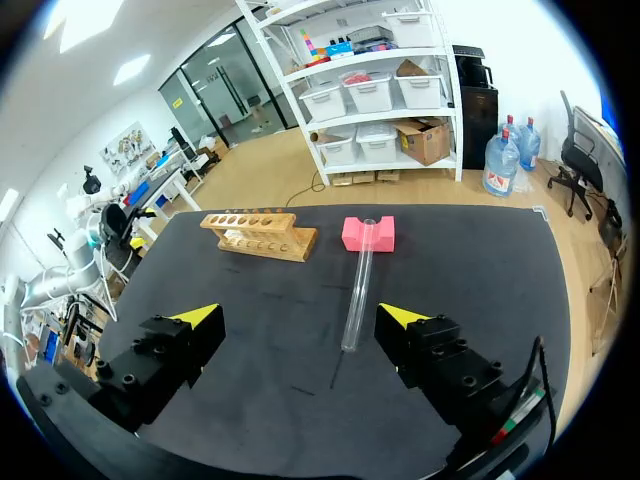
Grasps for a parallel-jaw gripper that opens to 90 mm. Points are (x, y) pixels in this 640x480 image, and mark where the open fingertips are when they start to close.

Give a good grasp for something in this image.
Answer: [[347, 267], [385, 270]]

